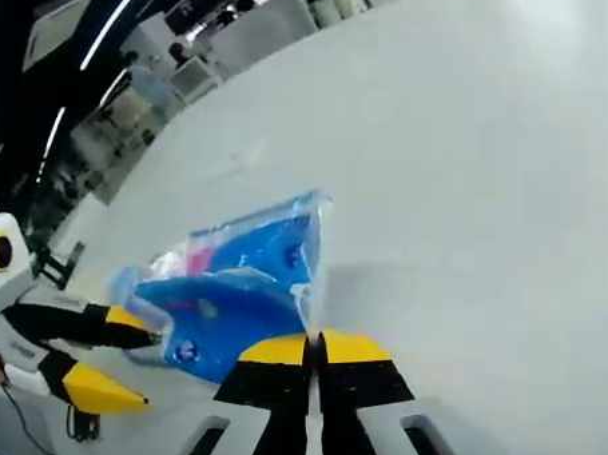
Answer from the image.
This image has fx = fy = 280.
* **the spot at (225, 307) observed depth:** 16 centimeters
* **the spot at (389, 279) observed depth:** 16 centimeters
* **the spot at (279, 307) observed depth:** 13 centimeters
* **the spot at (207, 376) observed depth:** 16 centimeters
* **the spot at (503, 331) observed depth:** 11 centimeters
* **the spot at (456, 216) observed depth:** 16 centimeters
